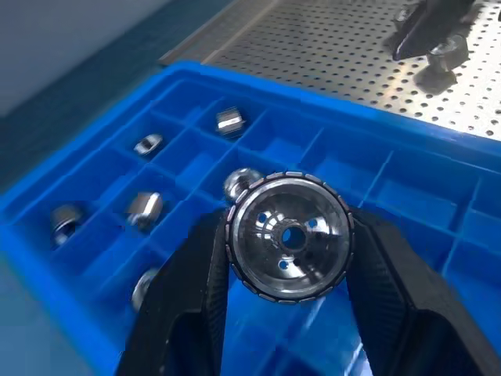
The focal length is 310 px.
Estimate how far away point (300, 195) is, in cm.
9.4
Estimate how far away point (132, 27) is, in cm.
55.3
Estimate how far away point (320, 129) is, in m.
0.238
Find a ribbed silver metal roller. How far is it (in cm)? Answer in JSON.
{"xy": [290, 223], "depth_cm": 9.2}
